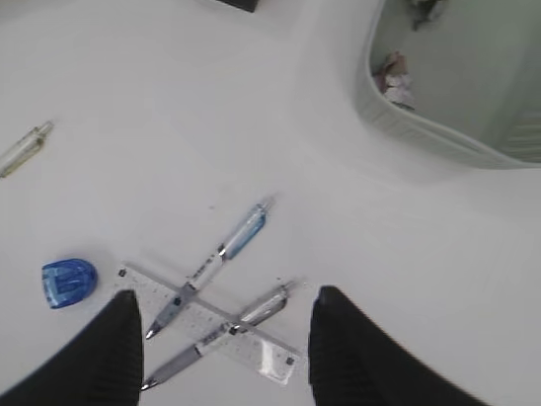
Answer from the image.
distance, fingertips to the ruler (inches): 11
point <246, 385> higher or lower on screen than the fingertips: lower
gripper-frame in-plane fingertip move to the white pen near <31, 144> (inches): left by 6 and down by 2
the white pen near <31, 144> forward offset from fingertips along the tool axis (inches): 12
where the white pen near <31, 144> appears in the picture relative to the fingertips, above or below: above
